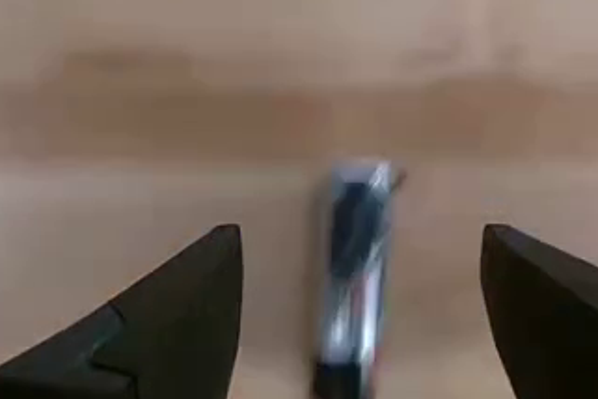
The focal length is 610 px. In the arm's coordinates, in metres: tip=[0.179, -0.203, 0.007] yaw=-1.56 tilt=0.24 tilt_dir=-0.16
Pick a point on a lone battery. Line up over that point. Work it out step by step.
Lone battery: pixel (353, 284)
Where the gripper would land: (364, 229)
Offset right in the image ~ -0.002 m
Offset up in the image ~ -0.011 m
Image right, in the arm's axes = (cos(yaw), sin(yaw)) = (cos(-1.56), sin(-1.56)) = (0.011, -1.000)
Image up, in the arm's axes = (-sin(yaw), cos(yaw)) = (1.000, 0.011)
Move = offset right * image right + offset up * image up = -0.002 * (0.011, -1.000) + (-0.011) * (1.000, 0.011) = (-0.011, 0.002) m
Goal = tip + move = (0.179, -0.203) + (-0.011, 0.002) = (0.168, -0.201) m
Distance to move = sqrt((-0.011)**2 + 0.002**2) = 0.011 m
Lined up already (within 0.02 m)? 0.011 < 0.02, so yes
